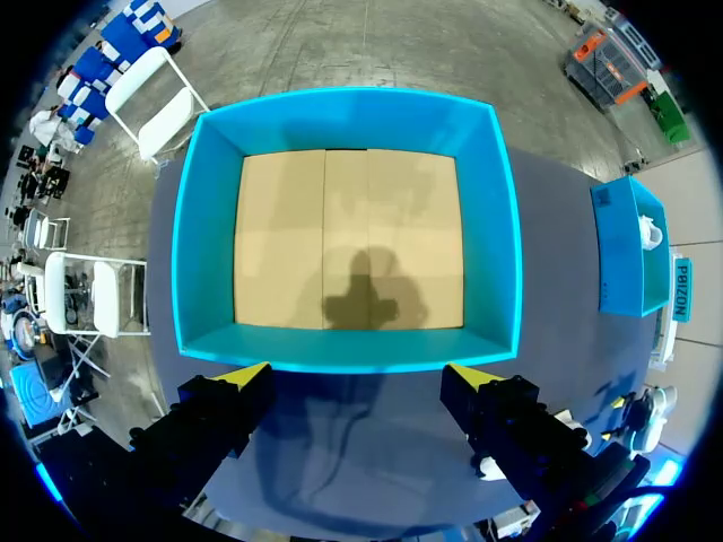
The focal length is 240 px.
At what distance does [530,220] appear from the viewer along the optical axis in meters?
0.346

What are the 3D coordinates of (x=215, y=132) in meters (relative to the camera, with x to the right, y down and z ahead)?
(-0.201, -0.200, 0.242)

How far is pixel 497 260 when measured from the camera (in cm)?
24.4

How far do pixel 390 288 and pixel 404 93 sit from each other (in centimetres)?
26.1

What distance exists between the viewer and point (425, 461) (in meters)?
0.345

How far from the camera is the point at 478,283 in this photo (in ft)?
0.965

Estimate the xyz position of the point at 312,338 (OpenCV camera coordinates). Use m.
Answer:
(-0.060, 0.079, 0.294)

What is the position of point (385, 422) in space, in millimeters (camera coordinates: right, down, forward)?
(44, 245, 345)

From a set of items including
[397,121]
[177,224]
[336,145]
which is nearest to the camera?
[177,224]

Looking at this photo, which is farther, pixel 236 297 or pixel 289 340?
pixel 236 297

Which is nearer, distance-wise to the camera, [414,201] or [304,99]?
[304,99]

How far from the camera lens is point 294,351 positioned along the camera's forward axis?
9.35 inches

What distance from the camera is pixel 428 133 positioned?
289 mm

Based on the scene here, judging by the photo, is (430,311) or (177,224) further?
(430,311)

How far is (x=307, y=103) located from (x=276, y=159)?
13.3cm

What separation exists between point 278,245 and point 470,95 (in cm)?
182.8

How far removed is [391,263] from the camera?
1.114ft

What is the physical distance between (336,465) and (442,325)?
12.95 inches

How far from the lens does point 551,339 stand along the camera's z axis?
347 mm

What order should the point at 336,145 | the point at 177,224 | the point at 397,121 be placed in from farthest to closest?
1. the point at 336,145
2. the point at 397,121
3. the point at 177,224

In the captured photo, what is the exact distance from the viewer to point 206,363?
34.2 cm

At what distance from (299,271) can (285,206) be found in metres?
0.103

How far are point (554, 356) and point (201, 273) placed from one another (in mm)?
626
